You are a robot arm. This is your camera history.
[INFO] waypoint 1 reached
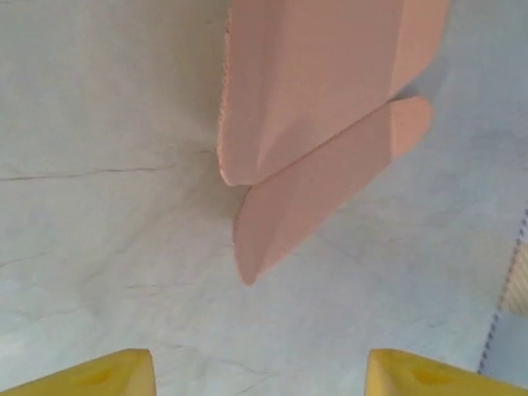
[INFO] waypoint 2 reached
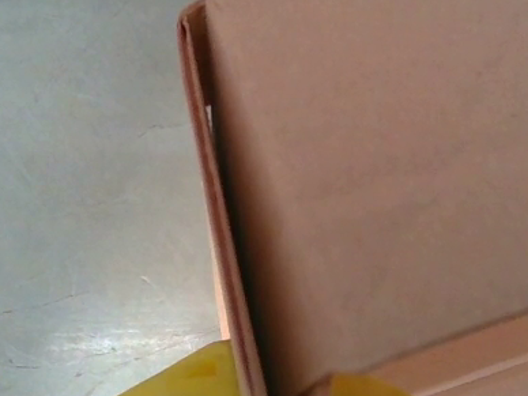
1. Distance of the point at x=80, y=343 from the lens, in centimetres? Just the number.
20.1
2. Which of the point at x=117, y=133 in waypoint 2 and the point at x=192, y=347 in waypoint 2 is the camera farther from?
point at x=192, y=347 in waypoint 2
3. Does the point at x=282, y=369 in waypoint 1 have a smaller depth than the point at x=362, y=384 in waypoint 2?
no
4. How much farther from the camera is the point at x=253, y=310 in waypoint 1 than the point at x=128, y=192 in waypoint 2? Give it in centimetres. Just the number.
8.8
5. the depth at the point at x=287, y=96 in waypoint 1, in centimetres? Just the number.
25.0
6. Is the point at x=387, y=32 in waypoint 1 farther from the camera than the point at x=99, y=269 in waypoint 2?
yes
